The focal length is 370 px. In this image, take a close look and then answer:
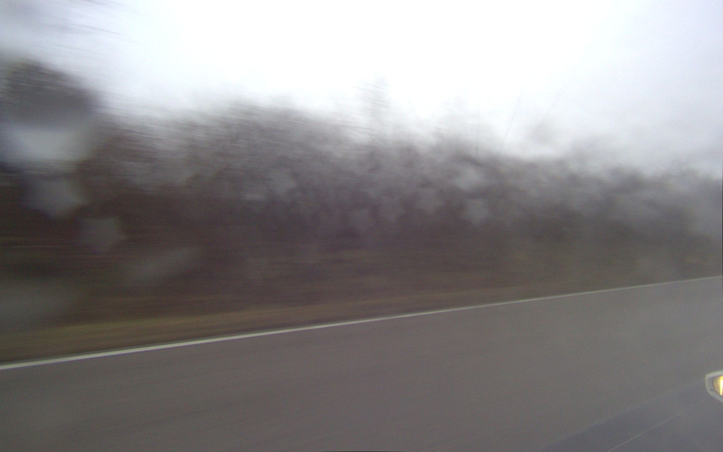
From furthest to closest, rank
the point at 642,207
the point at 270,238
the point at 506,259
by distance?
the point at 642,207 > the point at 506,259 > the point at 270,238

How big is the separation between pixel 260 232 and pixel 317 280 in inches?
85.9

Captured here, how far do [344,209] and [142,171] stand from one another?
219 inches

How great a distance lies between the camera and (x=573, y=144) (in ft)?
61.3

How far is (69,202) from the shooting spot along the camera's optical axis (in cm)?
821

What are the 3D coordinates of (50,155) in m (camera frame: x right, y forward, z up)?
(-7.07, 8.35, 1.58)

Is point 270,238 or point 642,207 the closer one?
point 270,238

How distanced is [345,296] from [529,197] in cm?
1129

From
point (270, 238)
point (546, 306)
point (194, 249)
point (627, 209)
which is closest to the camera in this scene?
point (546, 306)

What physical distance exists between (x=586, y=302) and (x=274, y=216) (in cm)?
776

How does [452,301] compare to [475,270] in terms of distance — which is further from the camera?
[475,270]

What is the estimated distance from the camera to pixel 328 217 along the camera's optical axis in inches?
436

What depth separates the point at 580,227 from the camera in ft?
59.9

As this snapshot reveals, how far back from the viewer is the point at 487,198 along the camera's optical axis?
48.2 ft

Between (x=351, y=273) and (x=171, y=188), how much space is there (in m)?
4.88

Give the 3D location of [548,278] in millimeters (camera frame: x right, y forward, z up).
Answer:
(6155, 12376, -1606)

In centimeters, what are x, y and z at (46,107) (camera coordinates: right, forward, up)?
(-712, 831, 262)

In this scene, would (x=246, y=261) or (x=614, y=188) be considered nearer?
(x=246, y=261)

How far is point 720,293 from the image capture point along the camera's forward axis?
30.9ft

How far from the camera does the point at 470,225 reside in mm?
14046

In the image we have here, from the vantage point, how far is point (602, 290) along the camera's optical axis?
940 cm

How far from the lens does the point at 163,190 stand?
30.6ft

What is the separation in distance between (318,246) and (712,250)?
87.4 feet
